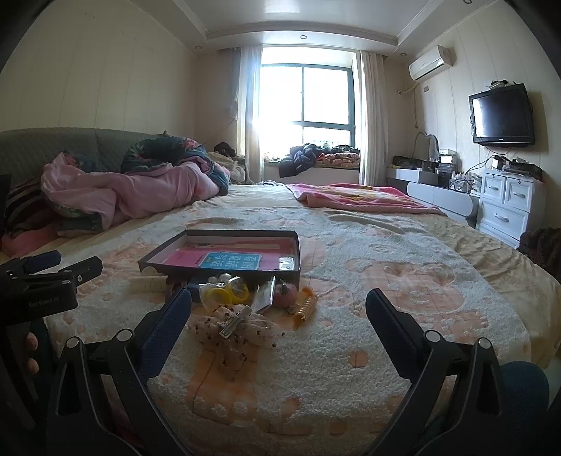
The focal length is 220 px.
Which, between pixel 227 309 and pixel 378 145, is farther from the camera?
pixel 378 145

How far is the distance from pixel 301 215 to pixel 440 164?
2.20 metres

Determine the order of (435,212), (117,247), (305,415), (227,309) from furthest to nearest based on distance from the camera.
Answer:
(435,212) → (117,247) → (227,309) → (305,415)

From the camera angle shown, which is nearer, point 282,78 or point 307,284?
point 307,284

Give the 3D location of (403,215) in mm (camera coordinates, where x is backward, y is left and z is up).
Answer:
(-862, -568, 68)

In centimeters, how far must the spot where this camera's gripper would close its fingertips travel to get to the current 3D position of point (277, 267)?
29.6

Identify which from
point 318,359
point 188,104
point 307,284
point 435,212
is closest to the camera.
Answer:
point 318,359

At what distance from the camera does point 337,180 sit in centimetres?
295.0

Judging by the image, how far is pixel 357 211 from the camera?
0.94 metres

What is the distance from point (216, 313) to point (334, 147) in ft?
10.78

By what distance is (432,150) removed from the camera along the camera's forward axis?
2.13 m

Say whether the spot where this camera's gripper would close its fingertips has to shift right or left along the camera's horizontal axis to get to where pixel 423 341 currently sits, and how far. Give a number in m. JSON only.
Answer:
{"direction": "right", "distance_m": 0.055}

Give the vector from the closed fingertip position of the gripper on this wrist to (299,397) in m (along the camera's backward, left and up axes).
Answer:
(-0.028, -0.019, -0.120)

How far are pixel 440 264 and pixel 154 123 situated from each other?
2.71 metres

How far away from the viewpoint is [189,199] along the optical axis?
1.05 metres

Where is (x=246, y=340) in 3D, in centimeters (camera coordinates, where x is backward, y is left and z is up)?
(-20.4, 3.3, -11.5)

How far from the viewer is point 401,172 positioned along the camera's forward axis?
2.42 m

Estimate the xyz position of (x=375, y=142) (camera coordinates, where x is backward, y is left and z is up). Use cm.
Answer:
(-264.4, -138.0, 125.2)

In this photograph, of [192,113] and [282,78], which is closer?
[192,113]

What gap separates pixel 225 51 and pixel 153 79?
1.49 metres

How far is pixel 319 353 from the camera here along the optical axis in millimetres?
206

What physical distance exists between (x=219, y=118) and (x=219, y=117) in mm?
12

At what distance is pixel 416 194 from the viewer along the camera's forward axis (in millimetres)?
2025

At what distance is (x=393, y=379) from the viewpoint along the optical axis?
6.35 inches

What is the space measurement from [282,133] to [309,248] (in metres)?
3.21

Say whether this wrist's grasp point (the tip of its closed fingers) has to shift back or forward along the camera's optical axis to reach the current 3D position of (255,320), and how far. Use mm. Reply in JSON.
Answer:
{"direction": "forward", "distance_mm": 92}

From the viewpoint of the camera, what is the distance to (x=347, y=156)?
9.522 feet
